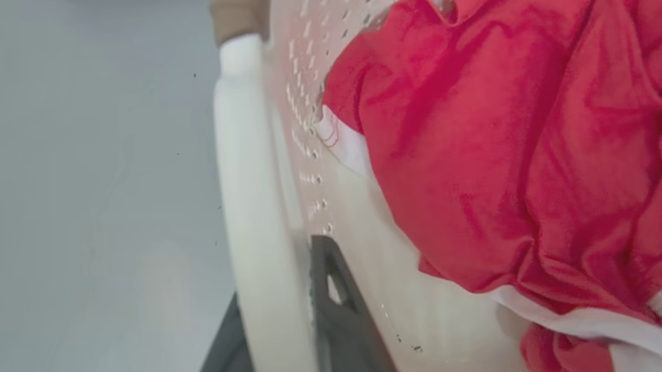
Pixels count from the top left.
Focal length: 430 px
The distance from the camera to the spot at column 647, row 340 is 141 mm.
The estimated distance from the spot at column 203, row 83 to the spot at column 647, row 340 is 205 mm.
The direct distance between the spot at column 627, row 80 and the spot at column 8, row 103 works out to 278 mm.
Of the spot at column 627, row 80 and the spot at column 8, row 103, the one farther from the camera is the spot at column 8, row 103.
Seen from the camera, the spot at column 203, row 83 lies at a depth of 208 mm.
